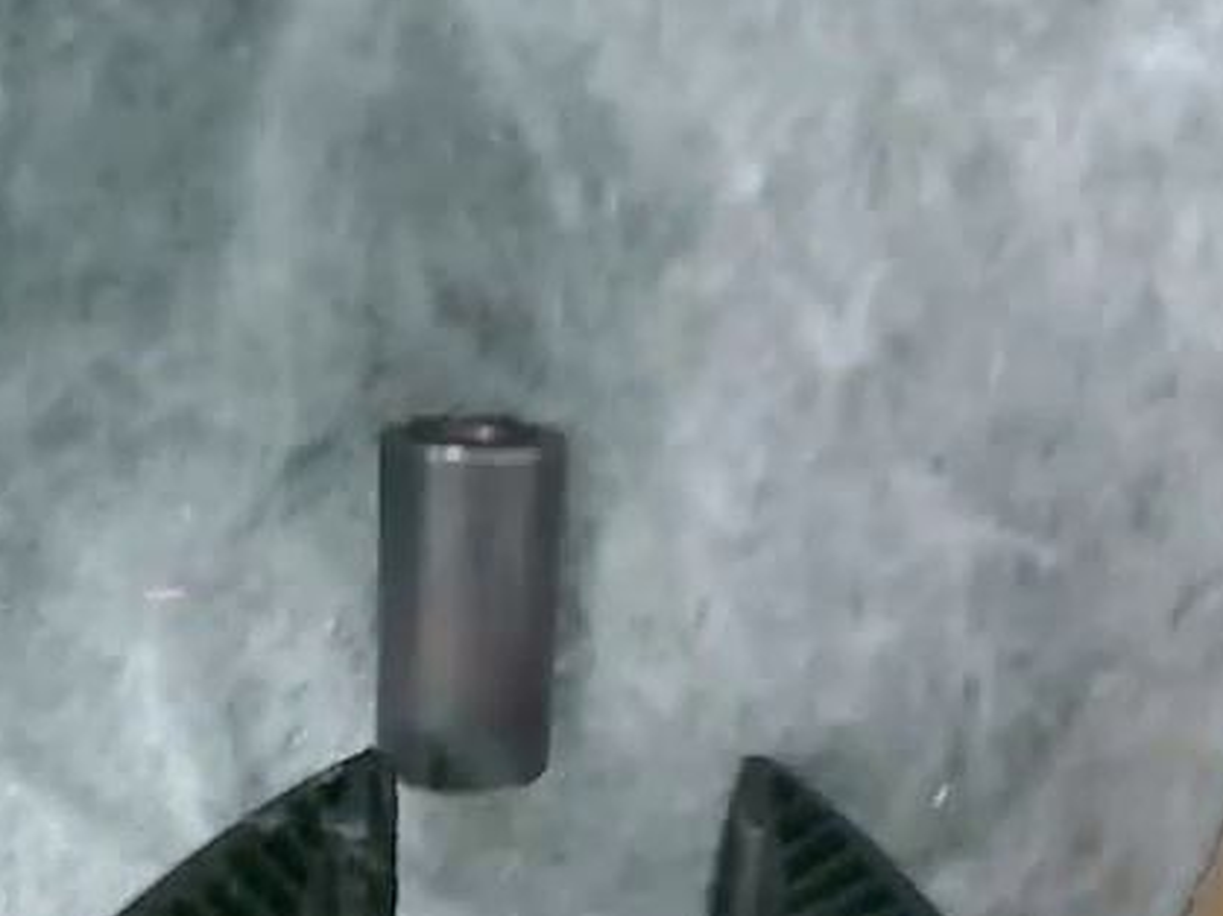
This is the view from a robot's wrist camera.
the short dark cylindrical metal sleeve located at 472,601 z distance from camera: 135 millimeters
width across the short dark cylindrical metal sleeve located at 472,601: 19 millimeters
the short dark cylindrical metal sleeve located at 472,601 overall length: 39 millimeters
